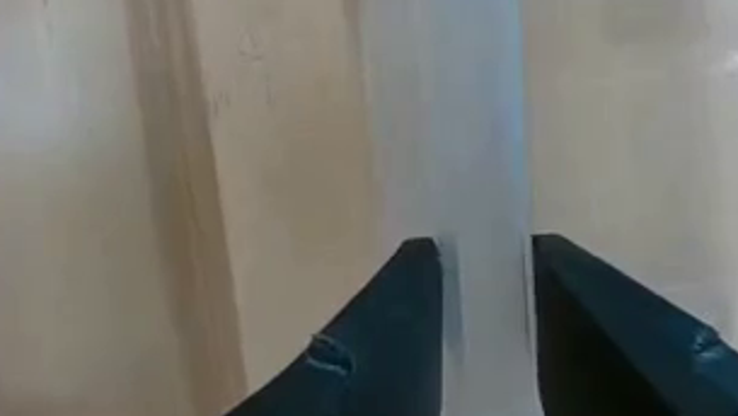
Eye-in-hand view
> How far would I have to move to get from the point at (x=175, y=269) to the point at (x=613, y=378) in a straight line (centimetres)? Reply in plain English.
Straight-line distance, the point at (x=175, y=269) to the point at (x=613, y=378): 17.8 cm.
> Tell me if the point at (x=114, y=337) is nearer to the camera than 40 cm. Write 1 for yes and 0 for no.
1
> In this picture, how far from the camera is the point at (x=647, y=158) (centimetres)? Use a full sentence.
From the viewpoint of this photo, the point at (x=647, y=158) is 27.0 cm away.
